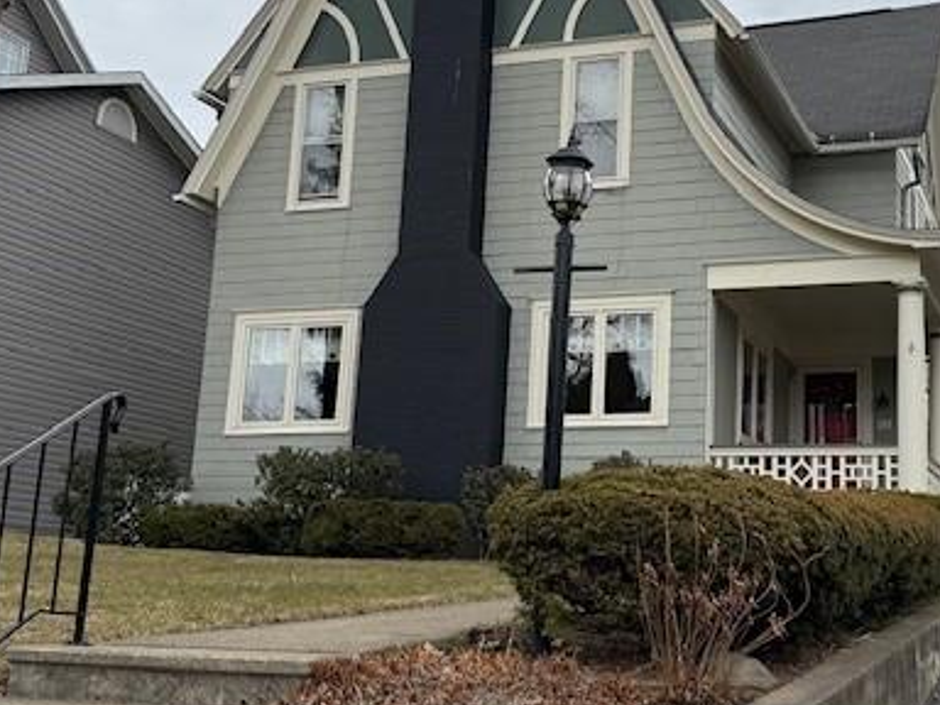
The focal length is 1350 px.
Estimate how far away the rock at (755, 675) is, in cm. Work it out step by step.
Opposite edges: (727, 679), (779, 679)
Actual span ≈ 19.8 cm
Span in the image = 779 - 727 = 52 px
Depth = focal length * actual span / span in the image = 1350 * 19.8 / 52 = 514.0 cm
